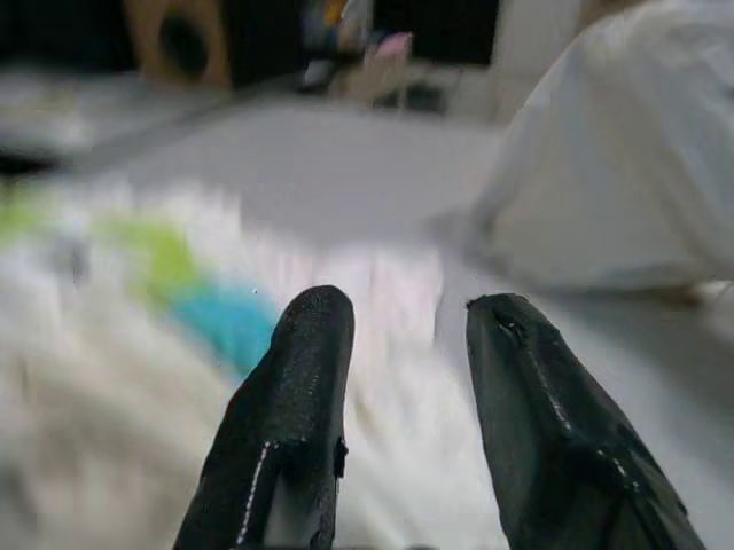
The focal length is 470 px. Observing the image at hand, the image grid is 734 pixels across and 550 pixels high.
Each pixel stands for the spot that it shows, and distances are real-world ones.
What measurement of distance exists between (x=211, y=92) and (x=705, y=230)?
2.806ft

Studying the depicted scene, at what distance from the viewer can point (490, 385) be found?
82 mm

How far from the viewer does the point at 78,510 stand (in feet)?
0.67

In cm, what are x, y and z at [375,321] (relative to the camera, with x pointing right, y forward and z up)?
(0.5, 33.5, -3.1)

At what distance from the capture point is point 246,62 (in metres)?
0.89

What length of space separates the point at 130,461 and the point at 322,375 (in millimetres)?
183

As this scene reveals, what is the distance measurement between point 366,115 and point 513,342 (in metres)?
0.84

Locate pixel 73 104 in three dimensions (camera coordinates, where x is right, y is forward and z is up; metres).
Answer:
(-0.526, 0.827, 0.310)

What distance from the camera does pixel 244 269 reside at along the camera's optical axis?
1.196 ft

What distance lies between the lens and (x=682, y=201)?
288 mm

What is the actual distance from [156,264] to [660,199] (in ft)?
1.11

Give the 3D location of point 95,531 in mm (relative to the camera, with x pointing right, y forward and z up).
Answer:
(-118, 201, -109)

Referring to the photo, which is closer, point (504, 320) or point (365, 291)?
point (504, 320)

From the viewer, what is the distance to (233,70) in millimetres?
869

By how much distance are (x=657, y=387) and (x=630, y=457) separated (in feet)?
1.02

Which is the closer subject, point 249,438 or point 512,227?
point 249,438

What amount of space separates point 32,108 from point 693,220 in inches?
37.70

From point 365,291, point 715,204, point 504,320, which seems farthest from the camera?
point 365,291

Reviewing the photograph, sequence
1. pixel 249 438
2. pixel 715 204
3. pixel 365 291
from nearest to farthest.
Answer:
pixel 249 438
pixel 715 204
pixel 365 291

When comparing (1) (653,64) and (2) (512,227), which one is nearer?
(1) (653,64)

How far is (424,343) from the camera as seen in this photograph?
325mm

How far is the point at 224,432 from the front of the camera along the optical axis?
63mm

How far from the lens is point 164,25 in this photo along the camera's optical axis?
0.86 meters
